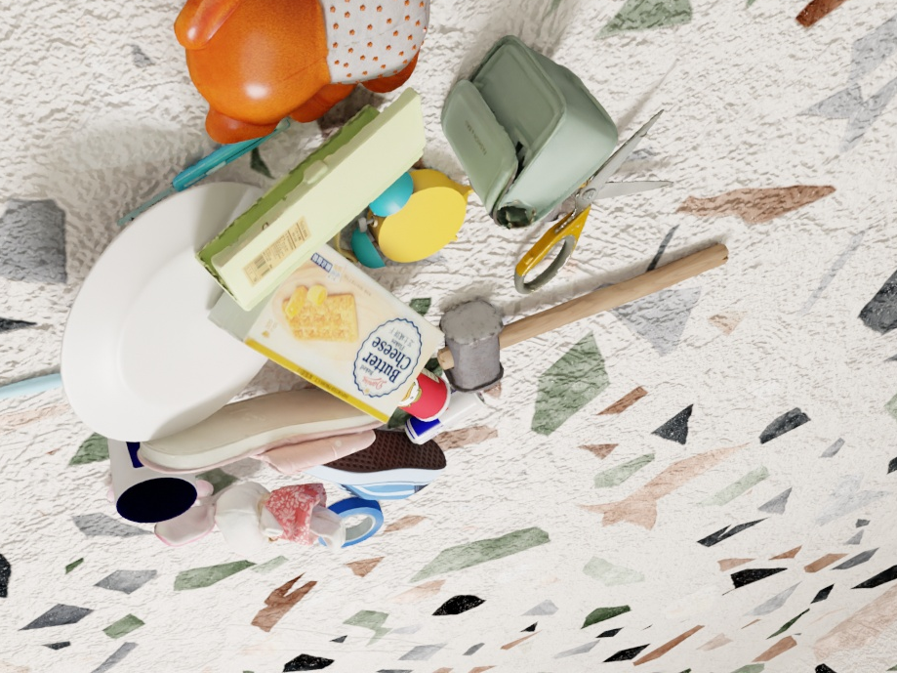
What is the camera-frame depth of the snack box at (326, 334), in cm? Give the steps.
Edge pixels: (227, 293), (415, 416)
Actual size across the view: about 19.6 cm
Apparent size = sqrt((415 - 227)^2 + (416 - 293)^2) = 225 px
Focal length: about 900 px
Distance = focal length * actual size / apparent size = 900 * 19.6 / 225 = 78.4 cm
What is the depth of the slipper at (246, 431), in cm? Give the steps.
Edge pixels: (141, 462), (358, 409)
Actual size across the view: about 21.8 cm
Apparent size = sqrt((358 - 141)^2 + (462 - 409)^2) = 223 px
Distance = focal length * actual size / apparent size = 900 * 21.8 / 223 = 88.0 cm
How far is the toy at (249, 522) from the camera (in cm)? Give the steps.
Edge pixels: (154, 526), (345, 526)
Actual size across the view: about 21.0 cm
Apparent size = 345 - 154 = 191 px
Distance = focal length * actual size / apparent size = 900 * 21.0 / 191 = 99.0 cm
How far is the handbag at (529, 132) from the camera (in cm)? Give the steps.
Edge pixels: (456, 82), (562, 203)
Actual size across the view: about 12.4 cm
Apparent size = sqrt((562 - 456)^2 + (203 - 82)^2) = 161 px
Distance = focal length * actual size / apparent size = 900 * 12.4 / 161 = 69.3 cm
